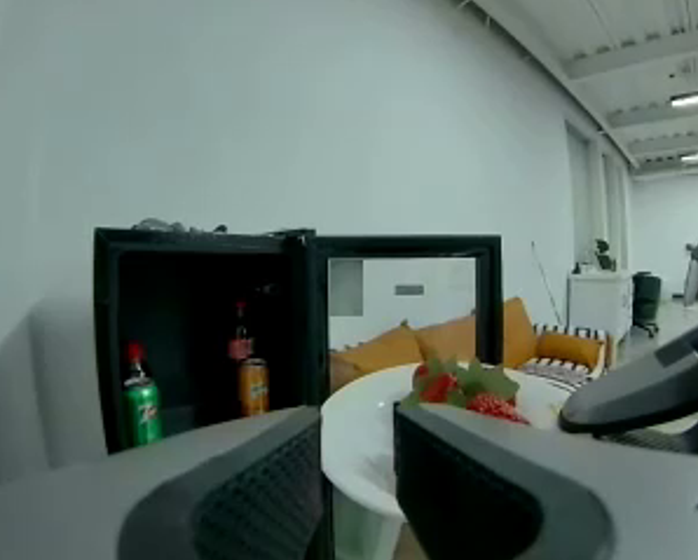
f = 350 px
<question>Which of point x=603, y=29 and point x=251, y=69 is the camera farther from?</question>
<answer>point x=603, y=29</answer>
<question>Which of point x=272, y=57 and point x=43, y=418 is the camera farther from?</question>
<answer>point x=272, y=57</answer>
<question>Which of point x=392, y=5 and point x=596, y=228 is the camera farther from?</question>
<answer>point x=596, y=228</answer>
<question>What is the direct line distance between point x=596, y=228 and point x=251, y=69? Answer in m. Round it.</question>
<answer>4.5</answer>
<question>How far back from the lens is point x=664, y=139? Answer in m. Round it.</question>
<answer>3.9</answer>
